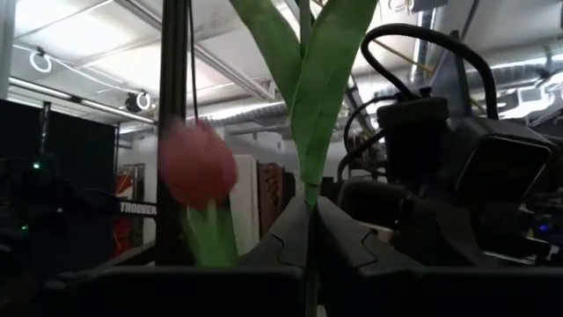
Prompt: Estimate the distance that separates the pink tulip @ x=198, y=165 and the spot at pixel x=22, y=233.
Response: roughly 47.3 cm

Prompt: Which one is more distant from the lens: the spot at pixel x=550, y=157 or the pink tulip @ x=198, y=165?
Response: the spot at pixel x=550, y=157

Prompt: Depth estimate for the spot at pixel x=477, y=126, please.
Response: roughly 18.2 cm

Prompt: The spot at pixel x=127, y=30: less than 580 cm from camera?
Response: yes

